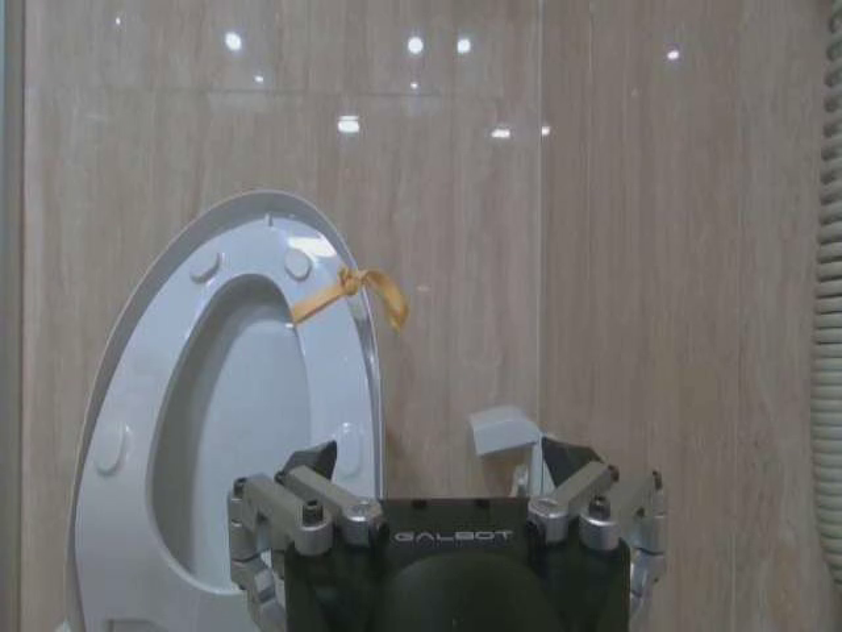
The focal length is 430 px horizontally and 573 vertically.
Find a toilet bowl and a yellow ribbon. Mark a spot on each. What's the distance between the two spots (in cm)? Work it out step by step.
Toilet bowl: at (212, 387), depth ≈ 59.7 cm
Yellow ribbon: at (351, 279), depth ≈ 57.1 cm
Offset across the image ≈ 23.1 cm
Depth offset = 59.7 − 57.1 = 2.6 cm
Distance = √(offset across the image² + depth offset²) = √(23.1² + 2.6²) = 23.2 cm
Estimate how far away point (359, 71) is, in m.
0.867
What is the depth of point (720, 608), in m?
0.314
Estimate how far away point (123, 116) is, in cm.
85.5
